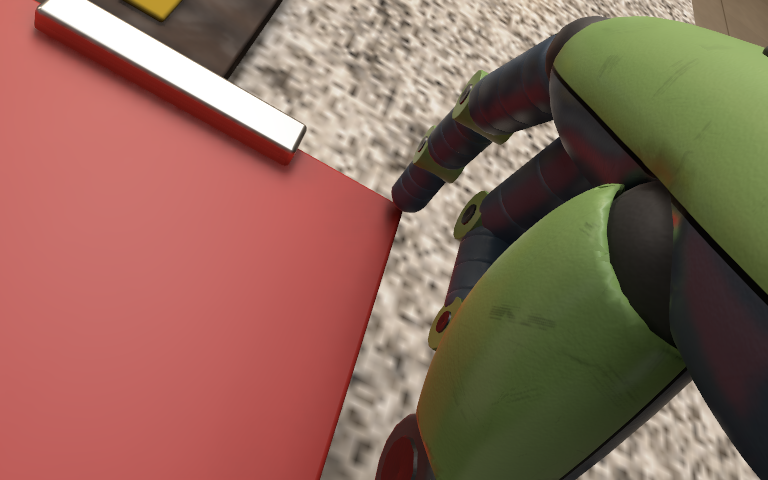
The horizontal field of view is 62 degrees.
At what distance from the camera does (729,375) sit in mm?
63

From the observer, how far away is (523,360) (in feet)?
0.275

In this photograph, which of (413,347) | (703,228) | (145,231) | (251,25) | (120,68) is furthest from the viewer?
(251,25)

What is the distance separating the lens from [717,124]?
0.075 m

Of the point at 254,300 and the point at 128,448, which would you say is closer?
the point at 128,448

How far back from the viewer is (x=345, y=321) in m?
0.199

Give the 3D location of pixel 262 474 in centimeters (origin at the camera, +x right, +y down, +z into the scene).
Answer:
(-3.1, 6.0, 16.3)

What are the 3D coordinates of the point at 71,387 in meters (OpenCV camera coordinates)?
(-0.075, 0.035, 0.153)

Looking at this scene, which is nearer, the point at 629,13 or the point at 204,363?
the point at 204,363

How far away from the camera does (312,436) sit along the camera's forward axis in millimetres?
175

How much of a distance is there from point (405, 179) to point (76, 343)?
0.370 feet

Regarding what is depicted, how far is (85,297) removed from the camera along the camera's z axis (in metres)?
0.165

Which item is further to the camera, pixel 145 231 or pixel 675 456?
pixel 675 456

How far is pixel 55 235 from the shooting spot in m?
0.170

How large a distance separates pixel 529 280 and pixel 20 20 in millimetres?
191

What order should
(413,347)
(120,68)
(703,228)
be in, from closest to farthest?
(703,228) → (120,68) → (413,347)

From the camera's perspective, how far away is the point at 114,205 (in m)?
0.183

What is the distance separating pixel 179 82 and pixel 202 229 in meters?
0.051

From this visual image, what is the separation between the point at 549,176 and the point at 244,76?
0.780 feet

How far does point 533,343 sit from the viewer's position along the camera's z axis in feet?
0.271

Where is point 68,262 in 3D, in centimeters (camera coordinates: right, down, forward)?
(-8.3, 0.6, 16.8)

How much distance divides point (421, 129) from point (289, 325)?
232 millimetres

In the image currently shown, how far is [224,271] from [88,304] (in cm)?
3.8
